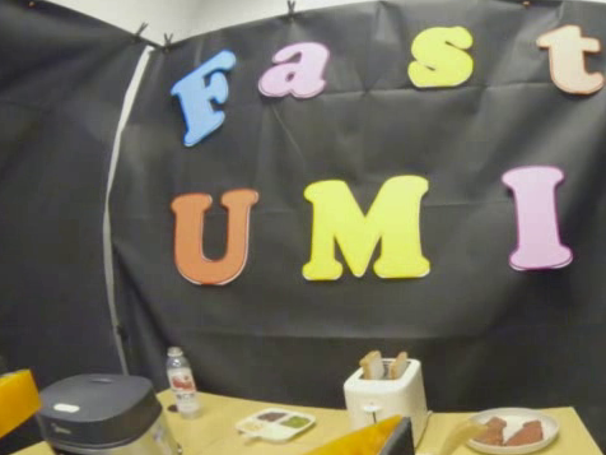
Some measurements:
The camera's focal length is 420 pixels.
| farther from camera (point x=363, y=35 vs point x=424, y=245) | Point x=363, y=35 |
| point x=419, y=93 distance from lens | 4 ft |
| point x=195, y=316 z-depth | 4 ft |
| depth at point x=161, y=213 | 5 ft |
| point x=265, y=167 observed depth | 4 ft |
| nearer item, the wooden spoon at x=452, y=444 vs point x=553, y=100 | The wooden spoon at x=452, y=444 |
